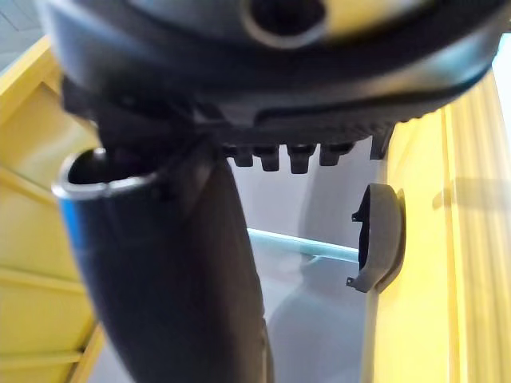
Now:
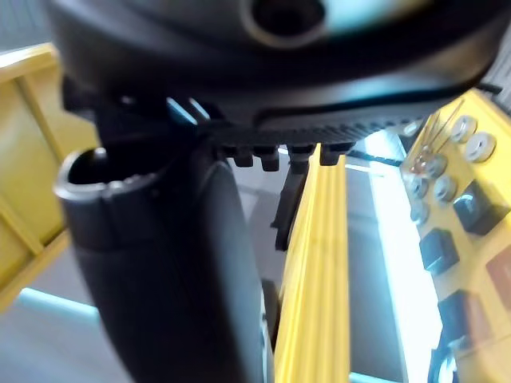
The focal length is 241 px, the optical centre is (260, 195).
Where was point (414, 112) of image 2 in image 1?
on the gripper
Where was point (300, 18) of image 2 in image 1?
on the gripper
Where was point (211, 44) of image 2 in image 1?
on the gripper
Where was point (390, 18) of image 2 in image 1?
on the gripper
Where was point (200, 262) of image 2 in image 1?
on the gripper
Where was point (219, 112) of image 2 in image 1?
on the gripper
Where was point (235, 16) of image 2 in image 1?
on the gripper
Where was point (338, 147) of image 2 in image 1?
on the gripper
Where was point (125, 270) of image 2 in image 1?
on the gripper
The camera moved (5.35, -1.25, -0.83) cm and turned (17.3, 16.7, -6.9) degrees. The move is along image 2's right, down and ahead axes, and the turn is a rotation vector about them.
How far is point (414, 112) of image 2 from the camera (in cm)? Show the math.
Same point in image 1: it moves with the camera, so can't triangulate
Estimated depth ≈ 5.5 cm
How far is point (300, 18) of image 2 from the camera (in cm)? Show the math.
Same point in image 1: it moves with the camera, so can't triangulate
Estimated depth ≈ 4.1 cm
